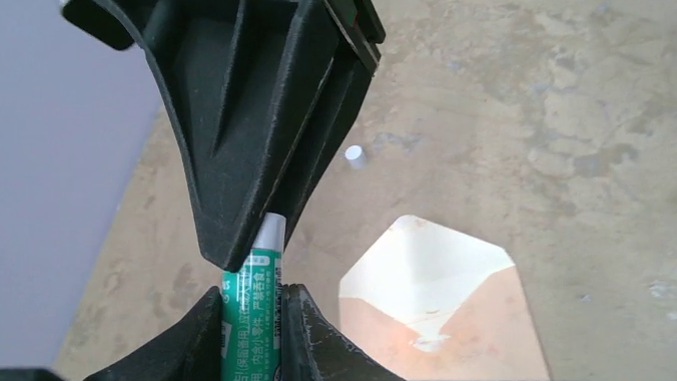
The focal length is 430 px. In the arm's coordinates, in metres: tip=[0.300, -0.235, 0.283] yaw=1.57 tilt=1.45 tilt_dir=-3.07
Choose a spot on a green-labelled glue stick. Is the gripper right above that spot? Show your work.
Green-labelled glue stick: at (255, 364)
Spot straight below the gripper: (259, 294)
Error right in the image ≈ 0.009 m
Error up in the image ≈ -0.029 m
Image right, in the arm's axes = (cos(yaw), sin(yaw)) = (cos(1.57), sin(1.57)) = (0.001, 1.000)
Image up, in the arm's axes = (-sin(yaw), cos(yaw)) = (-1.000, 0.001)
Move = error right × image right + error up × image up = 0.009 × (0.001, 1.000) + (-0.029) × (-1.000, 0.001) = (0.029, 0.009) m
Target = tip + move = (0.300, -0.235) + (0.029, 0.009) = (0.329, -0.226) m
Length of the move = √(0.029² + 0.009²) = 0.030 m
Lined up (within 0.02 m)? 0.030 ≥ 0.02, so no
